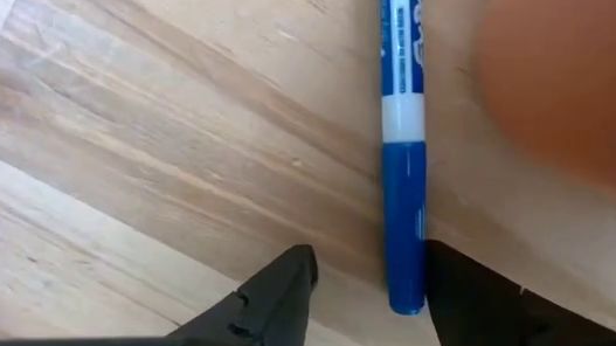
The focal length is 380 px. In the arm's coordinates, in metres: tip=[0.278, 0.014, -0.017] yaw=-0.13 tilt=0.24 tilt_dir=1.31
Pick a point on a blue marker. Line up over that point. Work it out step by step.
Blue marker: at (403, 156)
Where the gripper would land: (369, 252)
Gap right in the image ~ 0.006 m
Gap up in the image ~ 0.029 m
Image right, in the arm's axes = (cos(yaw), sin(yaw)) = (cos(-0.13), sin(-0.13)) = (0.992, -0.130)
Image up, in the arm's axes = (-sin(yaw), cos(yaw)) = (0.130, 0.992)
Move = gap right * image right + gap up * image up = 0.006 * (0.992, -0.130) + 0.029 * (0.130, 0.992) = (0.010, 0.028) m
Goal = tip + move = (0.278, 0.014) + (0.010, 0.028) = (0.288, 0.042) m
Length of the move = sqrt(0.010**2 + 0.028**2) = 0.030 m
Already lined up (within 0.02 m)? 0.030 >= 0.02, so no
